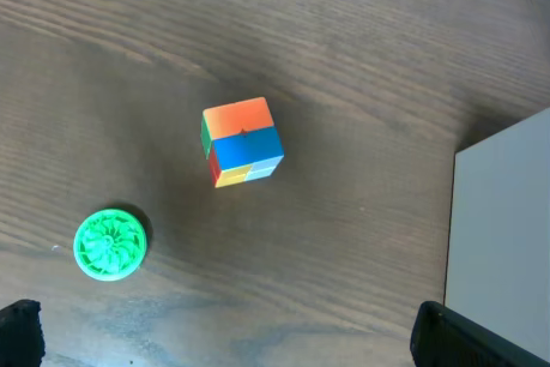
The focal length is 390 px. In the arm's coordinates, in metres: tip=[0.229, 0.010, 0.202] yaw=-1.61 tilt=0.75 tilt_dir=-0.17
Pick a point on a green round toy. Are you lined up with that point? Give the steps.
Green round toy: at (112, 241)
Going straight down, the gripper lands at: (188, 307)
Gap right in the image ≈ -0.057 m
Gap up in the image ≈ 0.045 m
Image right, in the arm's axes = (cos(yaw), sin(yaw)) = (cos(-1.61), sin(-1.61)) = (-0.039, -0.999)
Image up, in the arm's axes = (-sin(yaw), cos(yaw)) = (0.999, -0.039)
Move = gap right · image right + gap up · image up = -0.057 · (-0.039, -0.999) + 0.045 · (0.999, -0.039) = (0.047, 0.055) m
Goal = tip + move = (0.229, 0.010) + (0.047, 0.055) = (0.276, 0.065) m
Length of the move = √(0.047² + 0.055²) = 0.072 m
Lined up (within 0.02 m)? 0.072 ≥ 0.02, so no
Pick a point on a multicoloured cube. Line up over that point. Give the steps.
Multicoloured cube: at (239, 133)
Going straight down, the gripper lands at: (188, 307)
Gap right in the image ≈ 0.031 m
Gap up in the image ≈ 0.122 m
Image right, in the arm's axes = (cos(yaw), sin(yaw)) = (cos(-1.61), sin(-1.61)) = (-0.039, -0.999)
Image up, in the arm's axes = (-sin(yaw), cos(yaw)) = (0.999, -0.039)
Move = gap right · image right + gap up · image up = 0.031 · (-0.039, -0.999) + 0.122 · (0.999, -0.039) = (0.121, -0.036) m
Goal = tip + move = (0.229, 0.010) + (0.121, -0.036) = (0.350, -0.026) m
Length of the move = √(0.121² + (-0.036)²) = 0.126 m
Lined up before the move (within 0.02 m)? 0.126 ≥ 0.02, so no
